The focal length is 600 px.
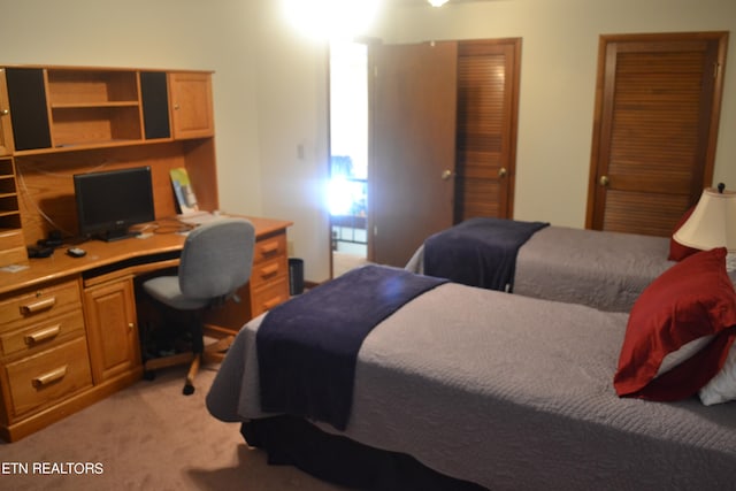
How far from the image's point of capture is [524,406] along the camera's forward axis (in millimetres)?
1849

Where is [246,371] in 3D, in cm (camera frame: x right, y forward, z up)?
(-48, 236, -50)

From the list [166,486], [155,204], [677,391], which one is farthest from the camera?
[155,204]

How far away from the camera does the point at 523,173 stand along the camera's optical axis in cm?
466

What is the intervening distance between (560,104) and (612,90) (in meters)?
0.36

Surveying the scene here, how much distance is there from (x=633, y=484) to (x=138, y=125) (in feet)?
10.0

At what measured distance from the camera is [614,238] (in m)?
3.68

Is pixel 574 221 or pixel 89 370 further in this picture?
pixel 574 221

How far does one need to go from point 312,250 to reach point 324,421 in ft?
8.85

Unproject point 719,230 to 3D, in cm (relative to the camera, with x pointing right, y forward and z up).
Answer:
(156, 264, 7)

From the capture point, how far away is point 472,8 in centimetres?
457

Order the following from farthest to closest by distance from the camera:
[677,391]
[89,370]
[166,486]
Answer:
[89,370] > [166,486] > [677,391]

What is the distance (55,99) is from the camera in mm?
3186

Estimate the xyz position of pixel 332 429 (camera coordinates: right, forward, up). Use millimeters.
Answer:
(-132, 2248, -695)

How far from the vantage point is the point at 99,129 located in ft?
11.5

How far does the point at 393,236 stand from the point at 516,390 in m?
3.38

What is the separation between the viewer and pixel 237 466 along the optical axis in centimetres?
257

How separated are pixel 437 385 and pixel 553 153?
119 inches

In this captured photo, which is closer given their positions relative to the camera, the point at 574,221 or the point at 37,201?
the point at 37,201

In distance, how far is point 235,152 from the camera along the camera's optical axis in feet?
14.9

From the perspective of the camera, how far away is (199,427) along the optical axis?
2875 millimetres

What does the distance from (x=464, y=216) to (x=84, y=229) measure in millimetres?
2960

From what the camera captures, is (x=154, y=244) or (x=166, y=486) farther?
(x=154, y=244)
